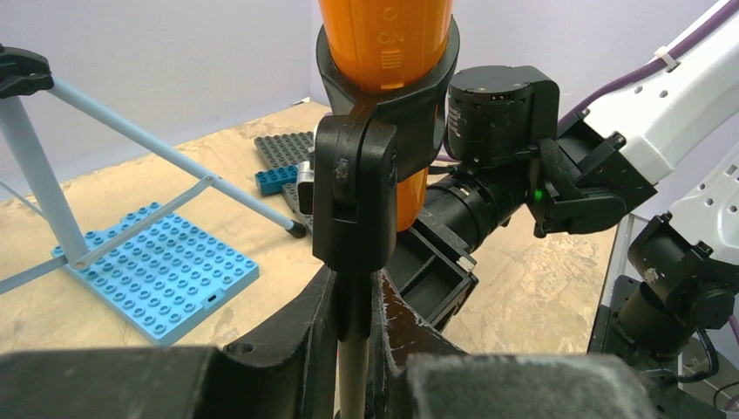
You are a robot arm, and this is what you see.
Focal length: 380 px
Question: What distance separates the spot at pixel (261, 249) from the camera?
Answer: Roughly 481 mm from the viewpoint.

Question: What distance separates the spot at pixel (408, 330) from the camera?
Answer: Roughly 84 mm from the viewpoint.

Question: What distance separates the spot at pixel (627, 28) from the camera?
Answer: Roughly 536 mm from the viewpoint.

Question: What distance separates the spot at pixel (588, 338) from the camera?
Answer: Roughly 427 mm from the viewpoint.

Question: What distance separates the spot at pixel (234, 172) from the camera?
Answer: Roughly 617 mm from the viewpoint.

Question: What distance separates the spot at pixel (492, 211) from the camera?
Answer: Roughly 265 mm from the viewpoint.

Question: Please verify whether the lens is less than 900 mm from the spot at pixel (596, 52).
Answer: Yes.

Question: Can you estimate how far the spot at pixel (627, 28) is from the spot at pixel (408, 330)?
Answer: Estimated: 647 mm.

